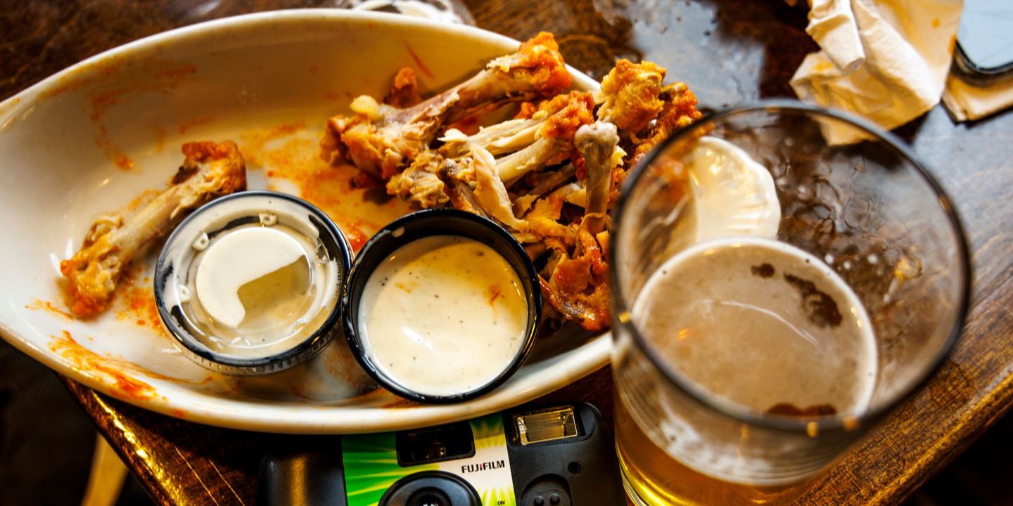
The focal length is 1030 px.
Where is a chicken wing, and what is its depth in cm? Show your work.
Pixel: (425, 119)
Edges: (325, 156), (562, 59)
Apparent size = √((562 - 325)² + (156 - 59)²) = 256 px
Real size ≈ 9.0 cm
Distance from the camera = focal length × real size / apparent size = 1030 × 9.0 / 256 = 36.2 cm
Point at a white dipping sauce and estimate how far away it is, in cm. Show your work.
Pixel: (443, 315)
Edges: (359, 331), (526, 299)
Apparent size = √((526 - 359)² + (331 - 299)²) = 170 px
Real size ≈ 5.5 cm
Distance from the camera = focal length × real size / apparent size = 1030 × 5.5 / 170 = 33.3 cm
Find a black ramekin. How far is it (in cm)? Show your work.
Pixel: (238, 220)
Edges: (207, 367), (291, 195)
Apparent size = √((291 - 207)² + (367 - 195)²) = 191 px
Real size ≈ 6.4 cm
Distance from the camera = focal length × real size / apparent size = 1030 × 6.4 / 191 = 34.5 cm
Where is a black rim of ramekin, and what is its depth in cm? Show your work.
Pixel: (396, 241)
Edges: (345, 283), (540, 298)
Apparent size = √((540 - 345)² + (298 - 283)²) = 196 px
Real size ≈ 6.3 cm
Distance from the camera = focal length × real size / apparent size = 1030 × 6.3 / 196 = 33.1 cm
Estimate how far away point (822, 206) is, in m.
0.29
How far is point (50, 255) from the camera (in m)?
0.36
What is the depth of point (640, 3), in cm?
40.0
